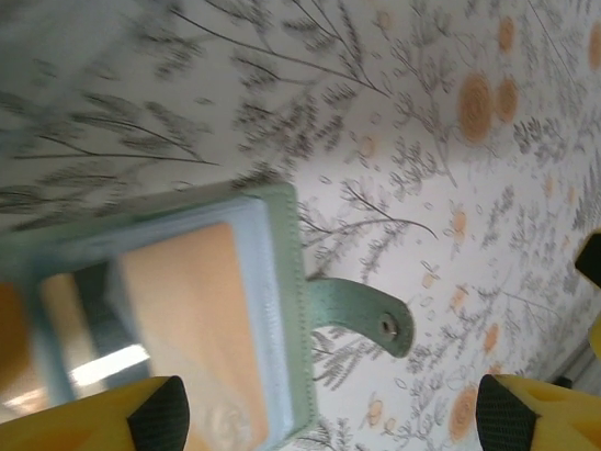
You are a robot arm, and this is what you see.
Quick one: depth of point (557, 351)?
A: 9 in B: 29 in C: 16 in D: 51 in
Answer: C
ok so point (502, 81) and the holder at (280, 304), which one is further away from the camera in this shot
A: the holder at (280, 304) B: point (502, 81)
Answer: B
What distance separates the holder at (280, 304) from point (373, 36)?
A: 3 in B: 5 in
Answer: B
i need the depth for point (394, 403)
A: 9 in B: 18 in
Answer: A
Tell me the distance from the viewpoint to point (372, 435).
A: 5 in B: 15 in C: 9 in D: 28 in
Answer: C
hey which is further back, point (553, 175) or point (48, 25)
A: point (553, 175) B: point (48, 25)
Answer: A
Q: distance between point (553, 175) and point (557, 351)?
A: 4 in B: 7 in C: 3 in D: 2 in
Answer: B
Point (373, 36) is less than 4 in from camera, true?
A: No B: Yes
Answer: A
